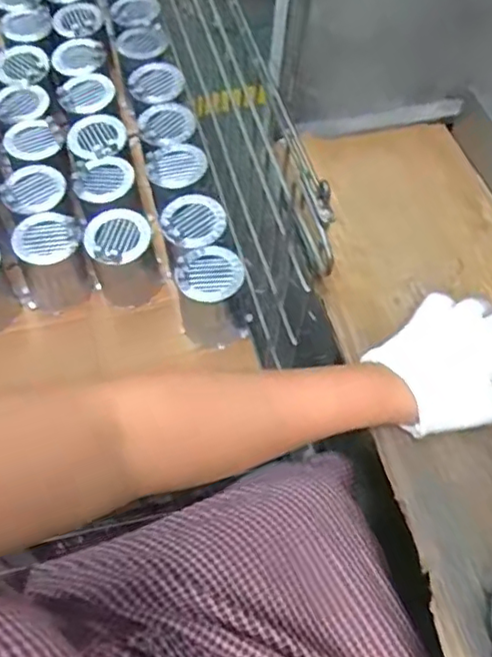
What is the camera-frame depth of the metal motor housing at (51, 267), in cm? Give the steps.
Edge pixels: (41, 213), (64, 310)
Real span across the view ≈ 13.9 cm
Apparent span = √((64 − 41)² + (310 − 213)²) = 100 px
Focal length ≈ 600 px
Distance from the camera = focal length × real span ÷ apparent span = 600 × 13.9 ÷ 100 = 83.4 cm
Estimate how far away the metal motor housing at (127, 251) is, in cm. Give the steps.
Edge pixels: (105, 211), (145, 303)
Real span across the view ≈ 14.3 cm
Apparent span = √((145 − 105)² + (303 − 211)²) = 100 px
Distance from the camera = focal length × real span ÷ apparent span = 600 × 14.3 ÷ 100 = 85.8 cm
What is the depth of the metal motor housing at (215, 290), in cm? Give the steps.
Edge pixels: (209, 245), (209, 347)
Real span across the view ≈ 13.9 cm
Apparent span = 347 − 245 = 102 px
Distance from the camera = focal length × real span ÷ apparent span = 600 × 13.9 ÷ 102 = 81.8 cm
